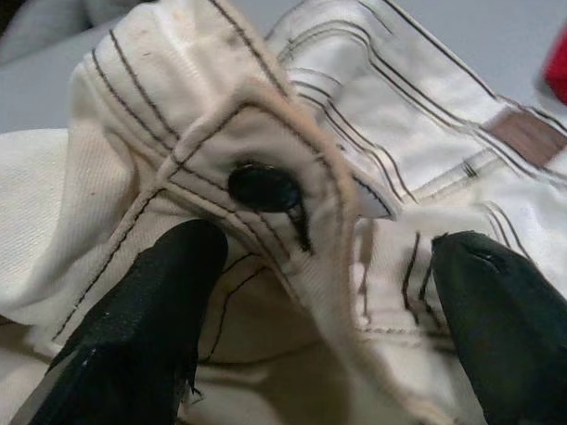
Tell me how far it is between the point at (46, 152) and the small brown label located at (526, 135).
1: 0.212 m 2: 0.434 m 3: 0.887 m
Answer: 1
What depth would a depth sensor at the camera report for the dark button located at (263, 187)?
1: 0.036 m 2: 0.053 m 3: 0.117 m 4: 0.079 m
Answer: 4
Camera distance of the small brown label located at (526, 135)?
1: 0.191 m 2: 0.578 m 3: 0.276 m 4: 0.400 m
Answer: 1
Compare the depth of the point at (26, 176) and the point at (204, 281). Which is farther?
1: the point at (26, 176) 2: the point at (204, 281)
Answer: 1
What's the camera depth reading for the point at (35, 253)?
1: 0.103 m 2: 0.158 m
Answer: 1
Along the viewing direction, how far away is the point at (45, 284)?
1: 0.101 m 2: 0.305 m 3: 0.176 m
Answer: 1
